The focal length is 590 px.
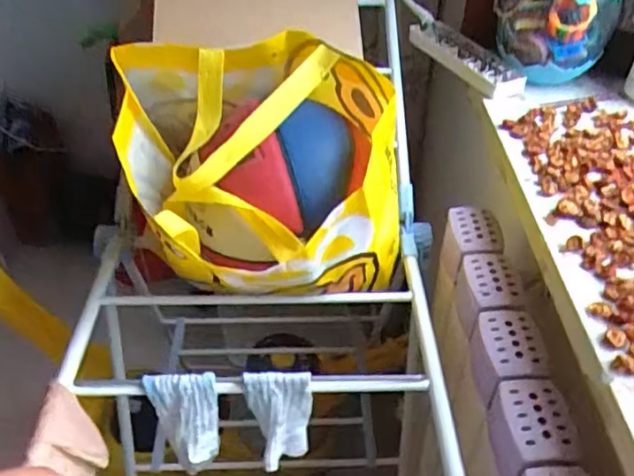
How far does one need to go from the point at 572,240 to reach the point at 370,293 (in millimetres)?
213

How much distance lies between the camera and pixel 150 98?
65.2 cm

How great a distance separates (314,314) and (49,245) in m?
0.883

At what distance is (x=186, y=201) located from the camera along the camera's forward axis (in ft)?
1.862

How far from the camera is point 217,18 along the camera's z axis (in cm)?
79.6

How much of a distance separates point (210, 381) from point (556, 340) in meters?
0.358

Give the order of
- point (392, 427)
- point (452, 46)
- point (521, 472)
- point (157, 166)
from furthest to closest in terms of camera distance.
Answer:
point (392, 427) → point (452, 46) → point (157, 166) → point (521, 472)

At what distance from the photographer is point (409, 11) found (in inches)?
33.52

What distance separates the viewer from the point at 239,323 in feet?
3.410

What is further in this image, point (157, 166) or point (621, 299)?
point (157, 166)

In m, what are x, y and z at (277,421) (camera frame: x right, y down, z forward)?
(-0.038, 0.177, 0.568)

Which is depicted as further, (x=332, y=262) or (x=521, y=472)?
(x=332, y=262)

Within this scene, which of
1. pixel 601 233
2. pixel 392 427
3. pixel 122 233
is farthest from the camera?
pixel 392 427

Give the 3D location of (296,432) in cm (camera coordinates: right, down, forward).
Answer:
(-2.0, 19.5, 59.2)

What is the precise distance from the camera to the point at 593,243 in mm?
544

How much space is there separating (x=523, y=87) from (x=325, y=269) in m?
0.391

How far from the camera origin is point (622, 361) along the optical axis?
45.0 centimetres

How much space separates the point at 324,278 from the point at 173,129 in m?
0.255

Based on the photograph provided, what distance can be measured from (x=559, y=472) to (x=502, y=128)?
0.396m

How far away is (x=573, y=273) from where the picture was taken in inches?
20.66

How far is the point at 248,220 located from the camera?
0.544 meters

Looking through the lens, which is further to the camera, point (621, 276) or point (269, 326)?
point (269, 326)

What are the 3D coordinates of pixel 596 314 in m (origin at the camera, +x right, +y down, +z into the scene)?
(0.230, 0.063, 0.486)
